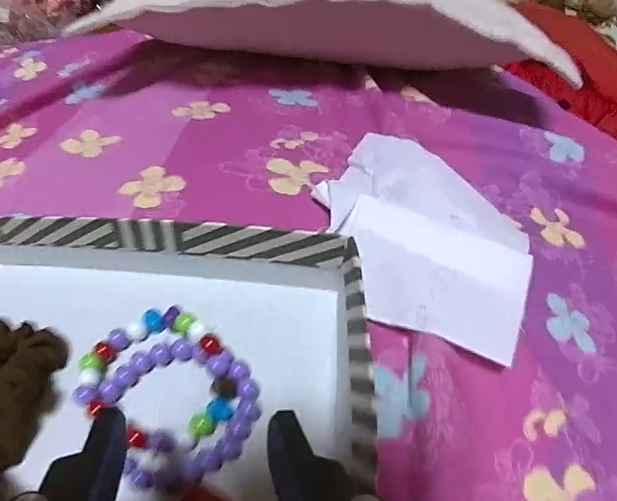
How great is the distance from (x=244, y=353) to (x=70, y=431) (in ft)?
0.27

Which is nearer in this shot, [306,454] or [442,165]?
[306,454]

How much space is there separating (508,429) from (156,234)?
184mm

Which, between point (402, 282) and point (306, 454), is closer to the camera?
point (306, 454)

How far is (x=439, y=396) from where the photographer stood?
17.4 cm

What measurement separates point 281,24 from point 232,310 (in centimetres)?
24.2

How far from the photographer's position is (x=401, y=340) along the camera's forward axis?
200 millimetres

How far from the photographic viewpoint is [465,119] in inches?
13.31

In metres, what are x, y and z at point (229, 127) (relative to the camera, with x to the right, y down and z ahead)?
(-0.056, -0.094, 0.322)

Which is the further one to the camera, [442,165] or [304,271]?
[442,165]

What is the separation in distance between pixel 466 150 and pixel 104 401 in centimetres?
29.3

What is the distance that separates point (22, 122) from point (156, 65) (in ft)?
0.47

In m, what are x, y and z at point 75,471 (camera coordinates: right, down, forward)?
(-0.048, 0.047, 0.076)

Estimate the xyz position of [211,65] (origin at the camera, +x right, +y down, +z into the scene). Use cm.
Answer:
(-8.5, -18.2, 39.8)

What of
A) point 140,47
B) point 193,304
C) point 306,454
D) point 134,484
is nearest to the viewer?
point 306,454

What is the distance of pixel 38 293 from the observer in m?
0.20

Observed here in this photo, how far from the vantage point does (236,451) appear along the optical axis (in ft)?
0.50

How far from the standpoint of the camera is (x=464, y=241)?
219mm

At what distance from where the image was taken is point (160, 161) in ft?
0.94

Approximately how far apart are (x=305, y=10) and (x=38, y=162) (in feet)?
0.77

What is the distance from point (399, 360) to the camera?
19.4cm

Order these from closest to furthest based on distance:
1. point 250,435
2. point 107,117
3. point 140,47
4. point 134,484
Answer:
1. point 134,484
2. point 250,435
3. point 107,117
4. point 140,47

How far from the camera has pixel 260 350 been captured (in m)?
0.19
